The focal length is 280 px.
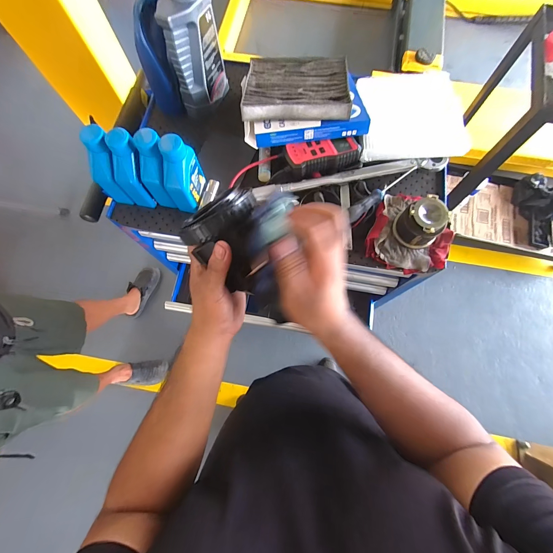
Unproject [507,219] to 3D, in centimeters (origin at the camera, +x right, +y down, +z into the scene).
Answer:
(132.3, -33.0, 157.9)

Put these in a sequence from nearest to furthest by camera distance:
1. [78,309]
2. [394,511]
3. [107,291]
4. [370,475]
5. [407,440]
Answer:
[394,511], [370,475], [407,440], [78,309], [107,291]

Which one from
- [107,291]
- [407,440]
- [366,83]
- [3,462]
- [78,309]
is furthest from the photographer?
[107,291]

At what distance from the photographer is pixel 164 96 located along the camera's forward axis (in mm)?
628

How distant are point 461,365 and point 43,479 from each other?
223.3 cm

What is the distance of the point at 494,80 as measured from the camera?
1.190 meters

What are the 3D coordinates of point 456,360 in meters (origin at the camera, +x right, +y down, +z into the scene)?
(0.901, 0.423, 1.376)

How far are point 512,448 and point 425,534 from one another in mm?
1694

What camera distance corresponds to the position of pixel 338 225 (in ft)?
0.938

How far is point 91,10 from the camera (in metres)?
0.809

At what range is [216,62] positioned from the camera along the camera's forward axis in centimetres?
60.7

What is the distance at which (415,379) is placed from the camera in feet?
1.062

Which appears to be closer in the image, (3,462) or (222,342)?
(222,342)

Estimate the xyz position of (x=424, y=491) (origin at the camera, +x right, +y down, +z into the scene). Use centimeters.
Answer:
(12.0, 17.4, 22.1)

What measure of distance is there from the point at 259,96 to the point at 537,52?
1.119 metres

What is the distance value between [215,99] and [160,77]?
11.8cm

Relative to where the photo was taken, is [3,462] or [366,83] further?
[3,462]

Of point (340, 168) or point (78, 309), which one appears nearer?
point (340, 168)

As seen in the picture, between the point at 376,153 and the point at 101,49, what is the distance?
34.72 inches

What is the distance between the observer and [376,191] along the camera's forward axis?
1.760 ft

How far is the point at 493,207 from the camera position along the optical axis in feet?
5.215

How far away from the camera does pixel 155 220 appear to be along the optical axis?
585 mm

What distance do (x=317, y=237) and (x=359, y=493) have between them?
0.734 ft
